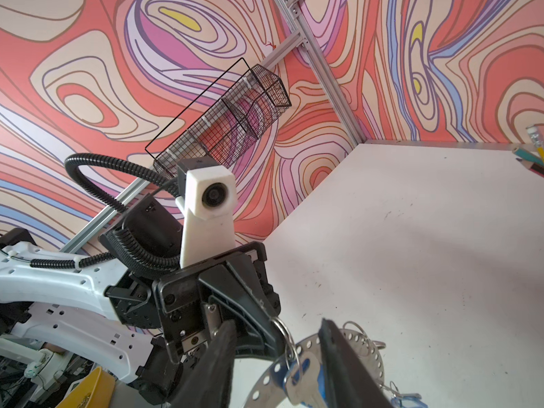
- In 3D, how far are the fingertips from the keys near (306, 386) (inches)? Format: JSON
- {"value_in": 2.1}
